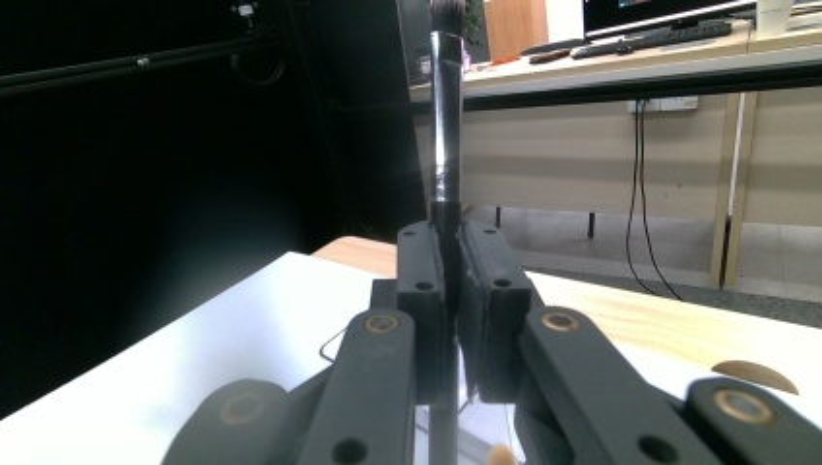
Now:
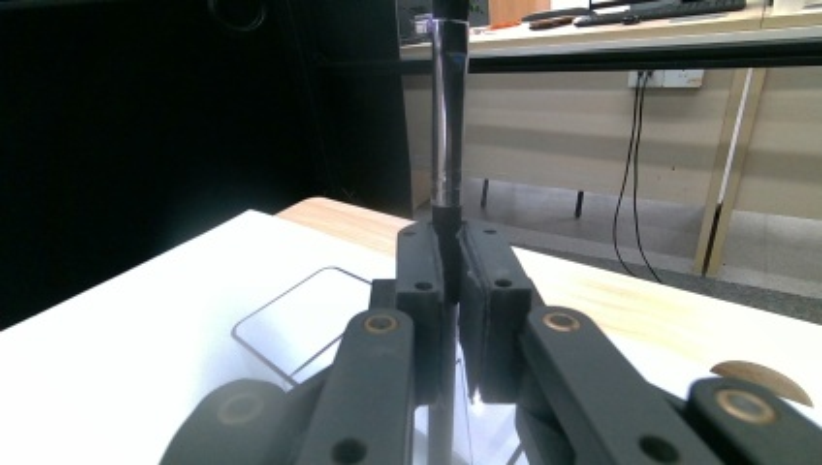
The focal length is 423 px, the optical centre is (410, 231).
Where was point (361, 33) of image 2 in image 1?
[372, 79]
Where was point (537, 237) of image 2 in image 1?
[553, 259]
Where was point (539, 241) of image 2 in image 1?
[555, 263]
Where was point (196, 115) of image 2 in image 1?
[223, 164]
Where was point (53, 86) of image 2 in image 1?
[98, 148]
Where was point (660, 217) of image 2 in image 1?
[672, 234]
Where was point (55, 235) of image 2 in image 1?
[100, 284]
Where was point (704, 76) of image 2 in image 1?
[699, 99]
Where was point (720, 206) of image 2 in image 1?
[729, 219]
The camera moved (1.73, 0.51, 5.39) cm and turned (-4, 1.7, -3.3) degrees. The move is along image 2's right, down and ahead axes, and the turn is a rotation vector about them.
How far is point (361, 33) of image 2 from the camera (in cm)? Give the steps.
In image 1: (372, 79)
Lens distortion: small
Corrected for the turn = (372, 79) rotated by (4, -1.7, 3.3) degrees = (368, 42)
Shift in y = 42 − 33 = 9 px, too small to triangulate
Depth by eye ≈ 123.6 cm
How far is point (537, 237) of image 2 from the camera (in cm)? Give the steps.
In image 1: (553, 259)
Lens distortion: small
Corrected for the turn = (553, 259) rotated by (4, -1.7, 3.3) degrees = (538, 237)
Shift in x = 538 − 537 = 1 px, too small to triangulate
Depth by eye ≈ 169.1 cm
